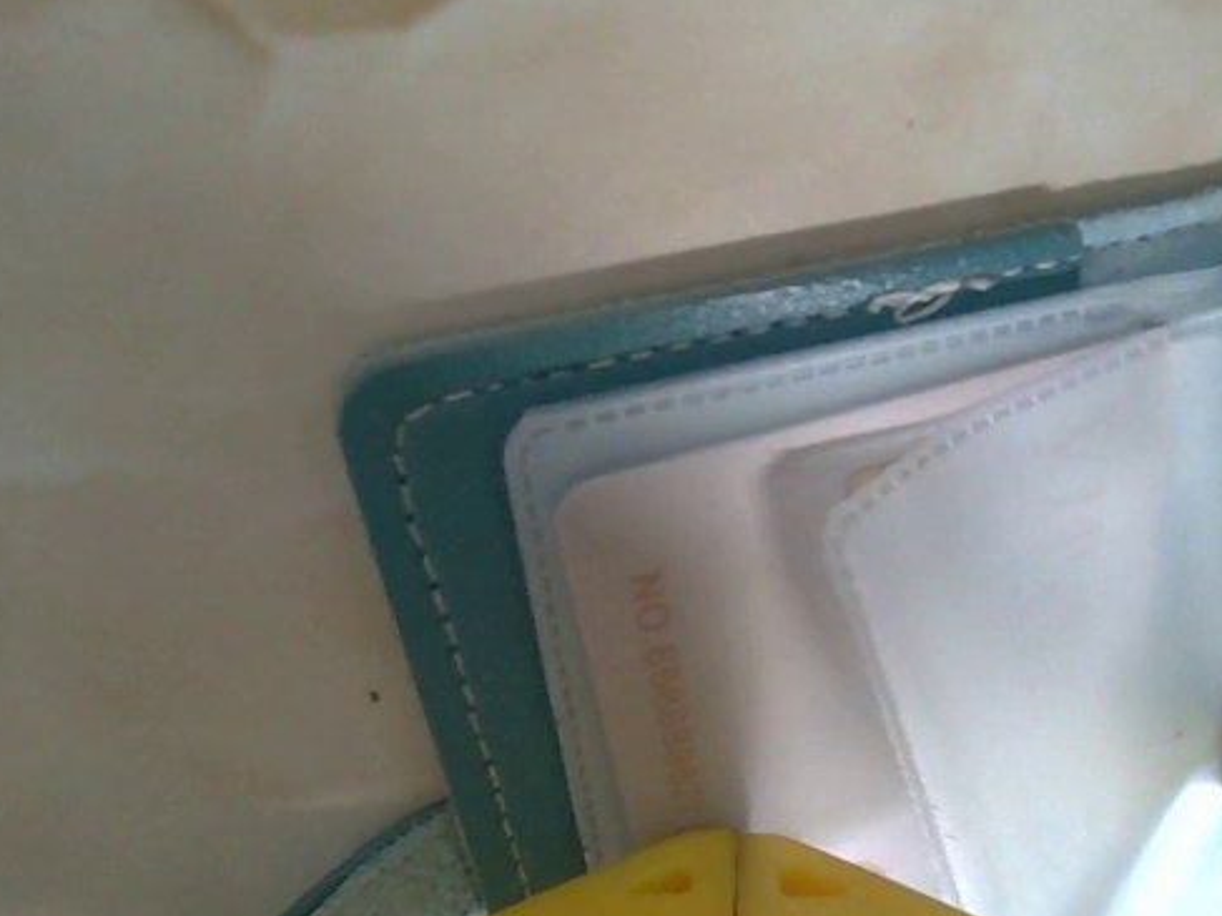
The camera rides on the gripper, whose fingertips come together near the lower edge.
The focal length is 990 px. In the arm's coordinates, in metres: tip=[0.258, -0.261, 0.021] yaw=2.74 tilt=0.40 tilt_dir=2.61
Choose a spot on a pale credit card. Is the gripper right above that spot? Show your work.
Pale credit card: at (671, 641)
Going straight down, the gripper lands at: (704, 819)
Gap right in the picture ~ -0.005 m
Gap up in the picture ~ 0.028 m
Picture right, in the arm's axes = (cos(yaw), sin(yaw)) = (cos(2.74), sin(2.74)) = (-0.920, 0.391)
Picture up, in the arm's axes = (-sin(yaw), cos(yaw)) = (-0.391, -0.920)
Move = gap right * picture right + gap up * picture up = -0.005 * (-0.920, 0.391) + 0.028 * (-0.391, -0.920) = (-0.006, -0.028) m
Target = tip + move = (0.258, -0.261) + (-0.006, -0.028) = (0.252, -0.289) m
Length of the move = sqrt((-0.006)**2 + (-0.028)**2) = 0.029 m
Lined up (within 0.02 m)? 0.029 >= 0.02, so no
